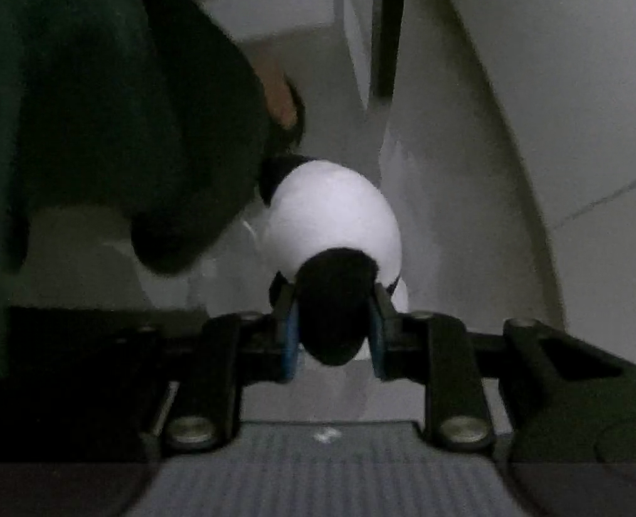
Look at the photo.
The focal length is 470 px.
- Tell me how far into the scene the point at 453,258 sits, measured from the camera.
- 54.4 cm
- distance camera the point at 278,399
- 52.3 cm
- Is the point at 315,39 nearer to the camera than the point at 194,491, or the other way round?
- the point at 194,491
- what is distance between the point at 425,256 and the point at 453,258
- 3.4 cm
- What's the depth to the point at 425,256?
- 54.9 cm
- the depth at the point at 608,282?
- 34.3 cm
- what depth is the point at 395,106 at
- 57.5 cm
